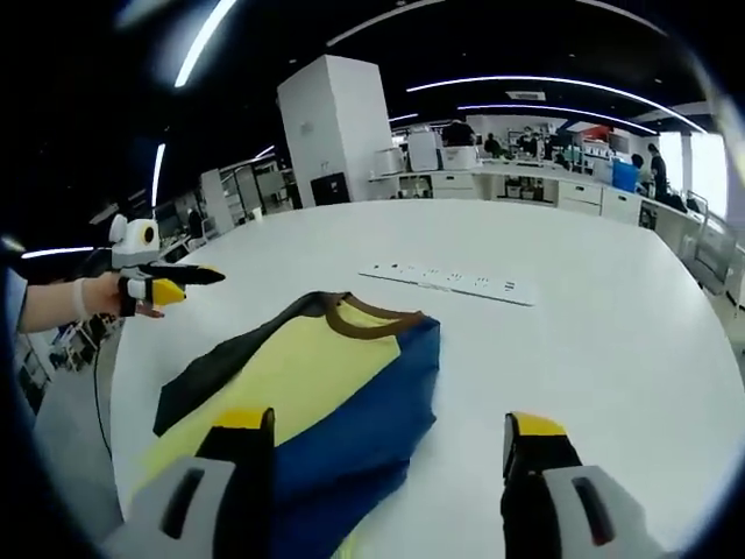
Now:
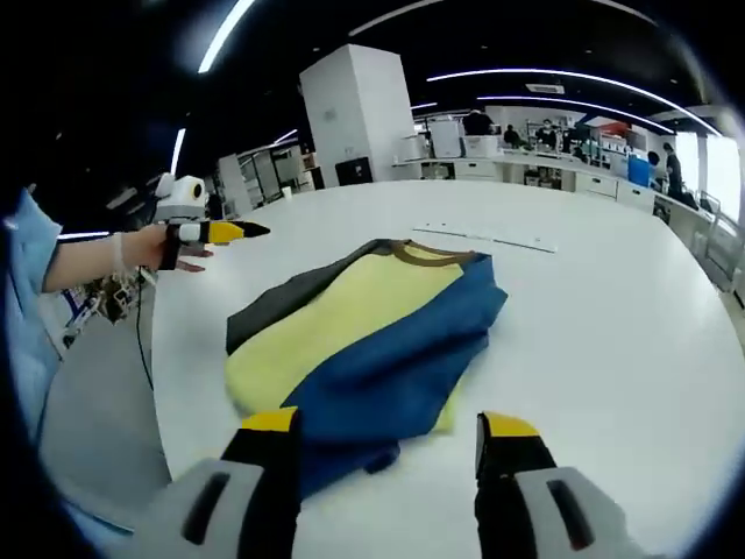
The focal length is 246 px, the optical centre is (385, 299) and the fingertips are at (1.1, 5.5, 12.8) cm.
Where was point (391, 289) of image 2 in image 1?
[319, 368]
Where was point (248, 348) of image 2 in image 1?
[174, 435]
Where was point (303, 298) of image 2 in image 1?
[224, 376]
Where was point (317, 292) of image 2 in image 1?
[237, 369]
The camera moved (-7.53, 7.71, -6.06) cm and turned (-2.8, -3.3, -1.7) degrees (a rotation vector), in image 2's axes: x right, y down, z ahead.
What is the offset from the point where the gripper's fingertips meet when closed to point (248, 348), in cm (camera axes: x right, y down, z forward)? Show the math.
Same point in image 1: (174, 435)
Lens distortion: too large to triangulate
Estimated depth ≈ 21.4 cm
Right of the camera ≈ -13.7 cm
Down from the camera ≈ 4.9 cm
Offset = (right, down, depth) − fingertips = (-13.7, 4.9, 21.4) − (1.1, 5.5, 12.8) = (-14.8, -0.6, 8.6) cm
Between the fingers? no
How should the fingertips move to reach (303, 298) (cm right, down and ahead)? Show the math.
Same point in image 1: (224, 376)
Lens distortion: too large to triangulate
Estimated depth ≈ 31.0 cm
Right of the camera ≈ -10.8 cm
Down from the camera ≈ -0.1 cm
Offset = (right, down, depth) − fingertips = (-10.8, -0.1, 31.0) − (1.1, 5.5, 12.8) = (-11.9, -5.6, 18.2) cm
Between the fingers? no
